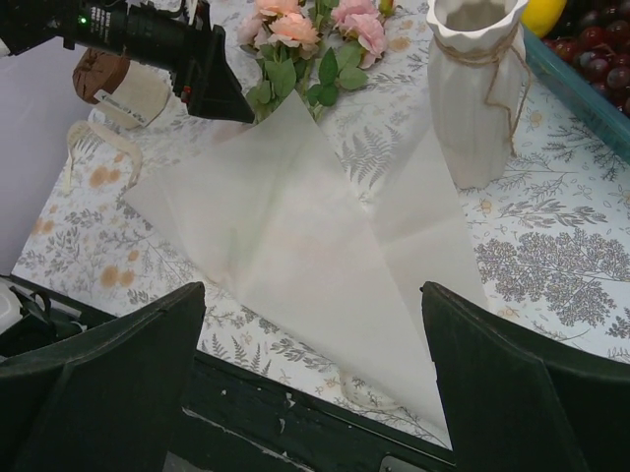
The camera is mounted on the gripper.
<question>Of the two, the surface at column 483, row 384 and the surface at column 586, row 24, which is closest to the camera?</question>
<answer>That would be the surface at column 483, row 384.</answer>
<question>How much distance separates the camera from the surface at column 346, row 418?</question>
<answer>Roughly 44.6cm from the viewpoint.</answer>
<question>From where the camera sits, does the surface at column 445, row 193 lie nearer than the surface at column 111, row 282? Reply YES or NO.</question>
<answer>YES</answer>
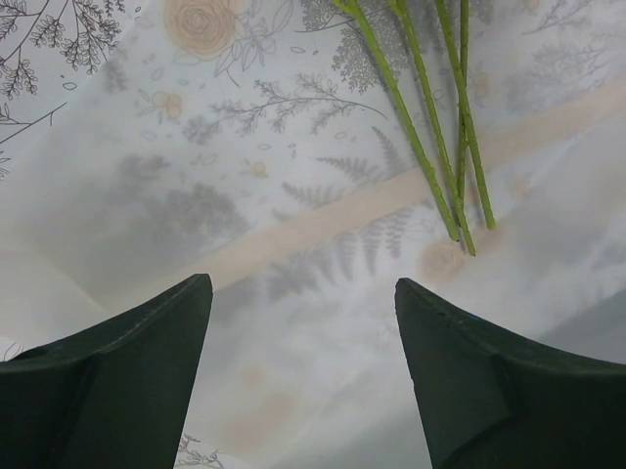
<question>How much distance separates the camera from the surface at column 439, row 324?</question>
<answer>Roughly 10.0cm from the viewpoint.</answer>
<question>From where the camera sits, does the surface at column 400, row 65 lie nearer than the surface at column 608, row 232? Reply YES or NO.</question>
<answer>YES</answer>
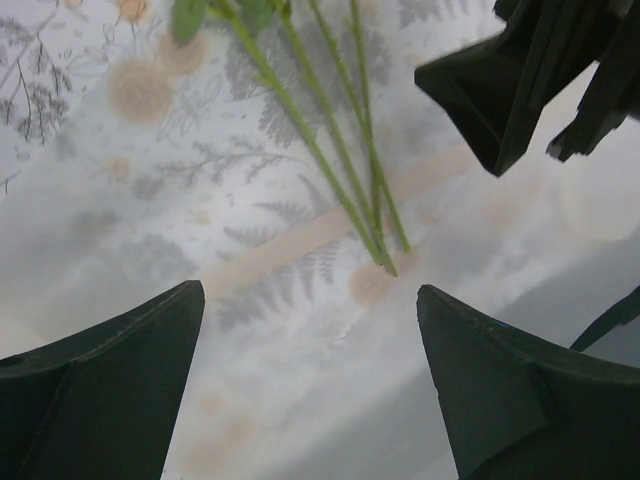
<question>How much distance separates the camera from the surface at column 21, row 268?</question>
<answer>Roughly 26.6cm from the viewpoint.</answer>
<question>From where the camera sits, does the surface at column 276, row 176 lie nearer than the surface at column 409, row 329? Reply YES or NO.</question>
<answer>YES</answer>
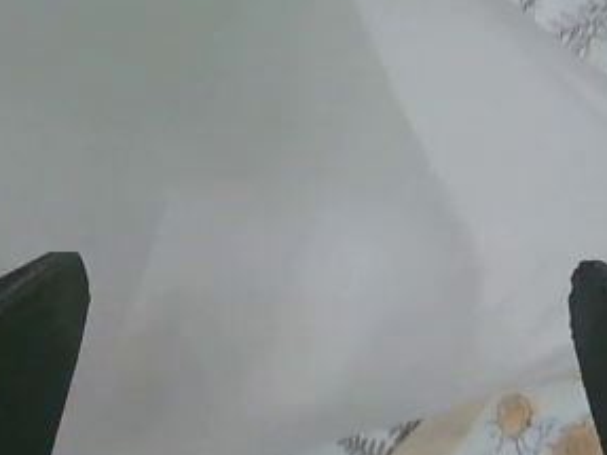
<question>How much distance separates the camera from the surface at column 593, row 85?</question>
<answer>Roughly 32.3cm from the viewpoint.</answer>
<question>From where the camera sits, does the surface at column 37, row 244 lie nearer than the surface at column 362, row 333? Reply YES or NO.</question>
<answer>YES</answer>
